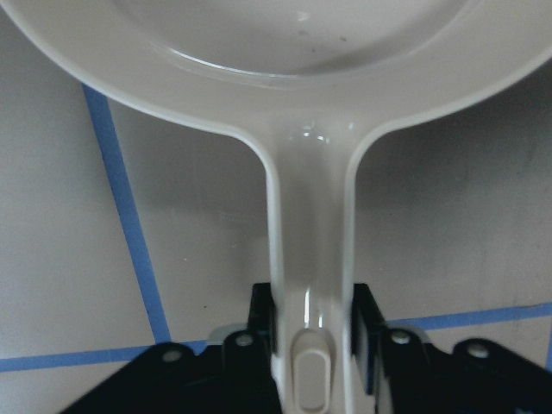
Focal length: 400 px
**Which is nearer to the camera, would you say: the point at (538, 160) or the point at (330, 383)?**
the point at (330, 383)

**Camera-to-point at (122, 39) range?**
0.159 m

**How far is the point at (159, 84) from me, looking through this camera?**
0.150 m

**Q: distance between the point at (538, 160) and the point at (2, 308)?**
0.302 m

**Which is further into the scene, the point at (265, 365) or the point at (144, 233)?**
the point at (144, 233)

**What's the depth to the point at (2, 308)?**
0.229 m

